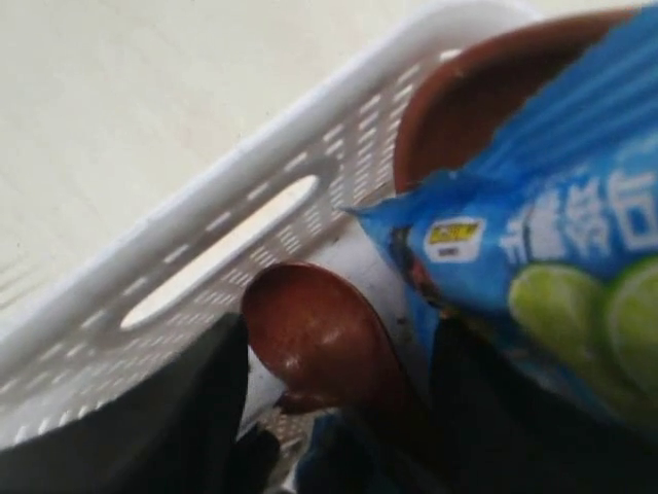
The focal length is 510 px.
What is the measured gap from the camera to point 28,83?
0.181m

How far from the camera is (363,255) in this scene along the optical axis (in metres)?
0.166

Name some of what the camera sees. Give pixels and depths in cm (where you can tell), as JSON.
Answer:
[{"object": "brown plate", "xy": [483, 93]}, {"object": "dark red spoon", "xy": [309, 329], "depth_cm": 11.9}, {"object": "blue chip bag", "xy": [555, 237]}]

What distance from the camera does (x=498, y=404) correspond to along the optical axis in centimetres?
8.1

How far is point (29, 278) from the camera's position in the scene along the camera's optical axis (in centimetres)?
17.2

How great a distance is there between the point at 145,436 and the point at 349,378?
0.060m

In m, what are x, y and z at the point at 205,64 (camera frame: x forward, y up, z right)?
(0.182, 0.058, -0.044)

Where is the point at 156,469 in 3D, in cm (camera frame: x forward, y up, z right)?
(6.3, -3.0, -2.1)

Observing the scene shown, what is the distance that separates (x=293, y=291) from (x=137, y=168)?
0.088 metres

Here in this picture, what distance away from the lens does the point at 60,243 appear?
0.569 ft

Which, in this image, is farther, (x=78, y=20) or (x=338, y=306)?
(x=78, y=20)

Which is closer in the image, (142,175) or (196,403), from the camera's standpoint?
(196,403)

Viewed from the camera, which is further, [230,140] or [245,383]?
[230,140]

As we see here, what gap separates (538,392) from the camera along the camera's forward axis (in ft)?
0.276

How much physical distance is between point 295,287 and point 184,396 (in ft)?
0.152

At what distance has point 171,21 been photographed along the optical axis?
0.603ft

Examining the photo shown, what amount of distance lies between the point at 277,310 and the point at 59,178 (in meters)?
0.105

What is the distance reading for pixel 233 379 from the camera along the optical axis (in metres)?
0.105
